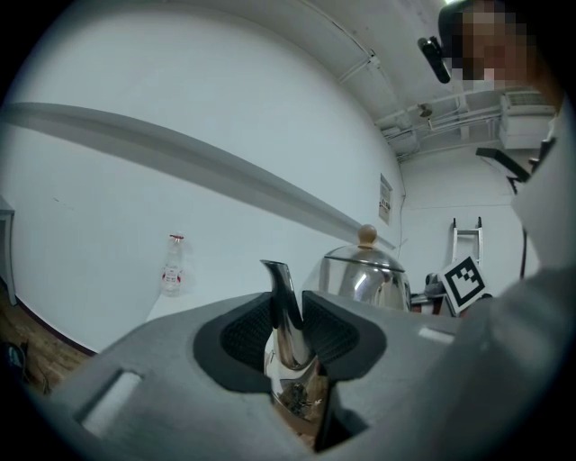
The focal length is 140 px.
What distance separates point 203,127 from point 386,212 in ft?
6.608

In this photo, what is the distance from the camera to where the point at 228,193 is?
699mm

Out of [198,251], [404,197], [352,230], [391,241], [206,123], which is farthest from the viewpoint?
[404,197]

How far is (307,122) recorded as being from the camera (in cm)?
78.7

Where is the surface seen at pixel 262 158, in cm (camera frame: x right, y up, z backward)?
(-13.2, 35.3, -63.3)

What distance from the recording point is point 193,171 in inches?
23.44

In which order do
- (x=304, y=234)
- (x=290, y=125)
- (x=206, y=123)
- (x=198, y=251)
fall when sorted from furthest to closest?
(x=304, y=234) → (x=290, y=125) → (x=198, y=251) → (x=206, y=123)

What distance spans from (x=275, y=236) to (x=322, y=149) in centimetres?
69.0

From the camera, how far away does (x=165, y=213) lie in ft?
1.737

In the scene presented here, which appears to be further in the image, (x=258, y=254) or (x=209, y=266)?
(x=258, y=254)

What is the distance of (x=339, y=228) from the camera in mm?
1206

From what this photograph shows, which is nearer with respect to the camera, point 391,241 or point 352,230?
point 352,230

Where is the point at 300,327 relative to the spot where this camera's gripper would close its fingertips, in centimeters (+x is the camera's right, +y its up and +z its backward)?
(0.2, -3.0, 1.0)

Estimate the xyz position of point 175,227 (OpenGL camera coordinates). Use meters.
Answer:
(-0.558, 0.007, -0.561)

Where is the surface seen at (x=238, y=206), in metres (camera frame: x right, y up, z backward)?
(-0.279, 0.125, -0.733)

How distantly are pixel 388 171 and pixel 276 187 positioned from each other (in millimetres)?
1754

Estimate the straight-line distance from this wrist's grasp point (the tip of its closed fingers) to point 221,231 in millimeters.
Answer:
685

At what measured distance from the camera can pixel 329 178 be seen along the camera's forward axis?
0.893 meters

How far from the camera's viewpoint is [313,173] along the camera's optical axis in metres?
0.812

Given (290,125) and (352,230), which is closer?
(290,125)

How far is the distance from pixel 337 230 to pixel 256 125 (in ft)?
3.347

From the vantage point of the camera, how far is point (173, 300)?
524 millimetres

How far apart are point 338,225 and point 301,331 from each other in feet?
3.913

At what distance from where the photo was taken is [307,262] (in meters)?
1.004

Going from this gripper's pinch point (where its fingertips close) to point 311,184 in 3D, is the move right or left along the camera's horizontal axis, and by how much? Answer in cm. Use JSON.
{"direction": "right", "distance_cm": 13.6}

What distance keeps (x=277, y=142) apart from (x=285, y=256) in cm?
70.1

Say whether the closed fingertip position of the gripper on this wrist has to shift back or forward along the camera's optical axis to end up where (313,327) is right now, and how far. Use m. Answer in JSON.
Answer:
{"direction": "back", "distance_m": 0.018}
